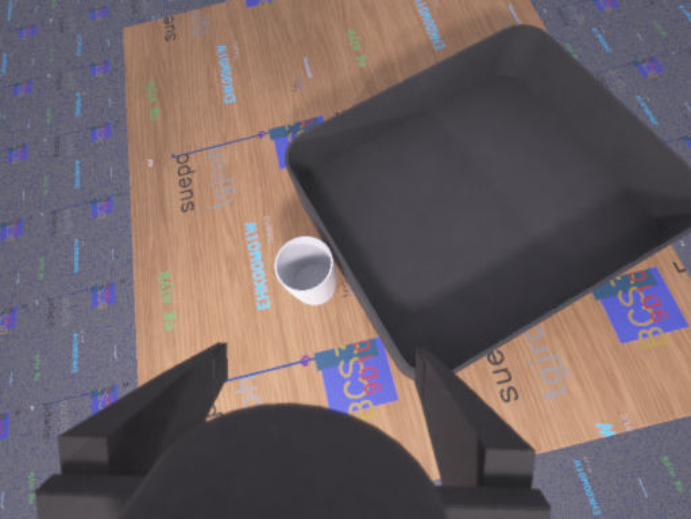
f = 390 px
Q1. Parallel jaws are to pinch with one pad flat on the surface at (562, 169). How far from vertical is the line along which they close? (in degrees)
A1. 0°.

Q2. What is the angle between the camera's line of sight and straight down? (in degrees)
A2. 20°.

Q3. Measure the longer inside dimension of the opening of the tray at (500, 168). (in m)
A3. 0.361 m.

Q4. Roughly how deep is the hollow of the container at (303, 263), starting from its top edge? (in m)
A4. 0.075 m.

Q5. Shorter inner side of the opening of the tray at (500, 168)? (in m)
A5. 0.312 m.

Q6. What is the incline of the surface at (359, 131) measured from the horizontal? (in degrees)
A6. 90°.

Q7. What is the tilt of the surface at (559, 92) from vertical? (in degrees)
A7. 0°.

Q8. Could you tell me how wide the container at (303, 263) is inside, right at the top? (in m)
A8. 0.059 m.

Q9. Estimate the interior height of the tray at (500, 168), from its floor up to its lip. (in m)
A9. 0.079 m.

